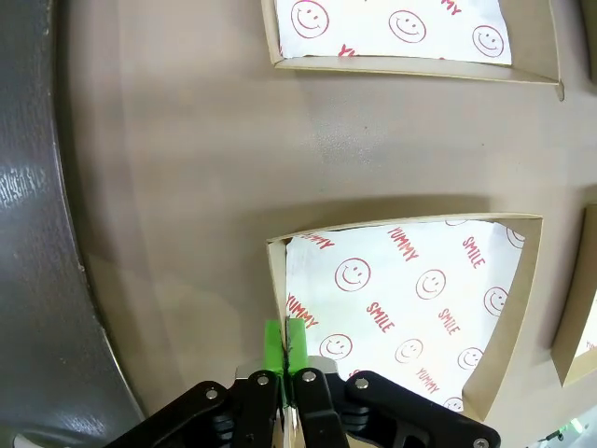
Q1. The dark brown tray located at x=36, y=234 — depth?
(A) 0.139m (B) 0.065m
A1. A

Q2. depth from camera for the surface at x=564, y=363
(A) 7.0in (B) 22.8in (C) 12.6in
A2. A

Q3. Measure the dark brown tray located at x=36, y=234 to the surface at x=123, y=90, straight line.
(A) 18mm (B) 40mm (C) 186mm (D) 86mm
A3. D

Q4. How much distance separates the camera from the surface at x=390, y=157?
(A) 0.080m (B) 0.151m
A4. B

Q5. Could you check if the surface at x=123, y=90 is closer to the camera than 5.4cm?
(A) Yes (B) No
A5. B

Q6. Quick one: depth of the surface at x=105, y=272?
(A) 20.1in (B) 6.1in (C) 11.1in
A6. B

